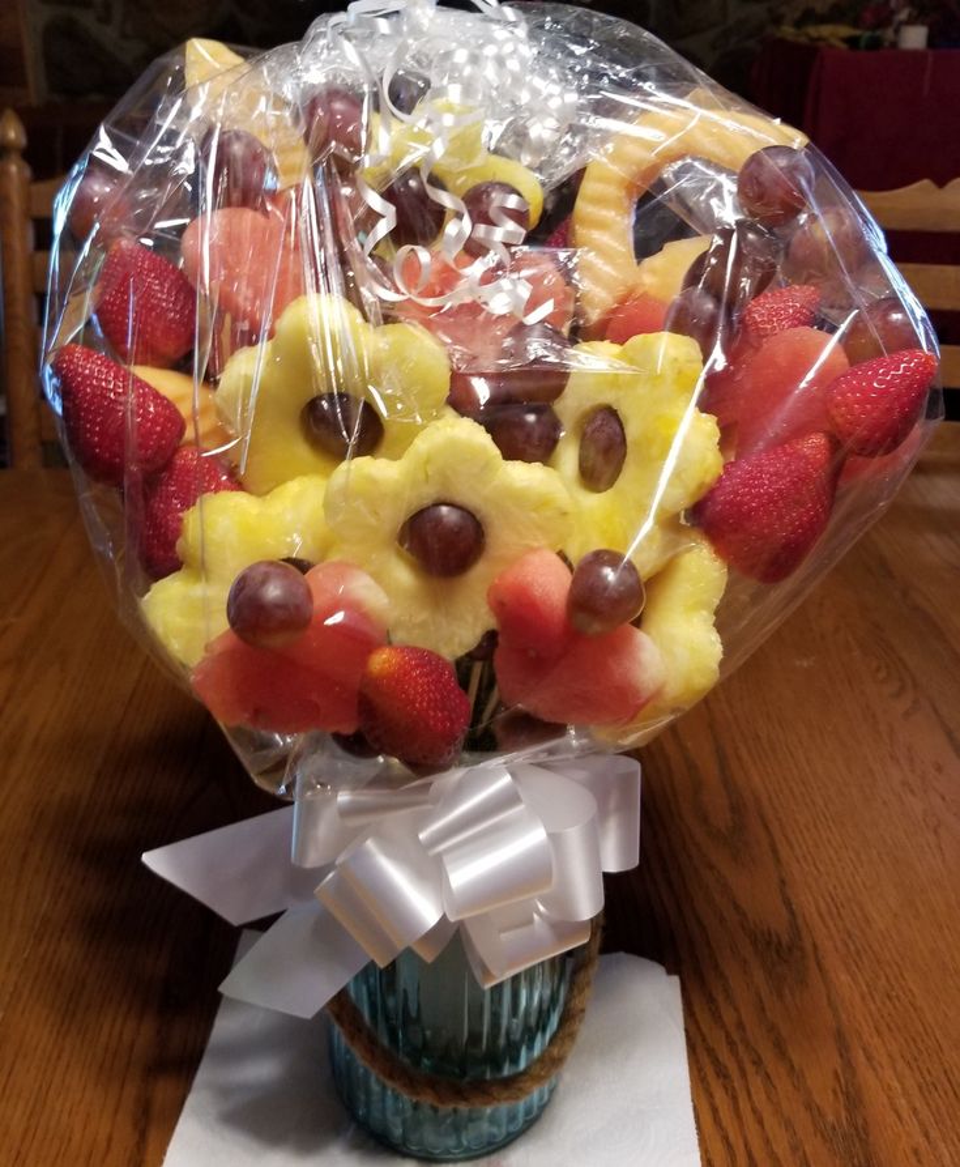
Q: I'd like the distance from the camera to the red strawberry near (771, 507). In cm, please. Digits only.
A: 65.1
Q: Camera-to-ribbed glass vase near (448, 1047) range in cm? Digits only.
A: 75.3
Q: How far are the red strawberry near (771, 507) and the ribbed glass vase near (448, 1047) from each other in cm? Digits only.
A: 26.8
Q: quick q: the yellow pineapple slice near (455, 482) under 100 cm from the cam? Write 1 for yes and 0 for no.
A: 1
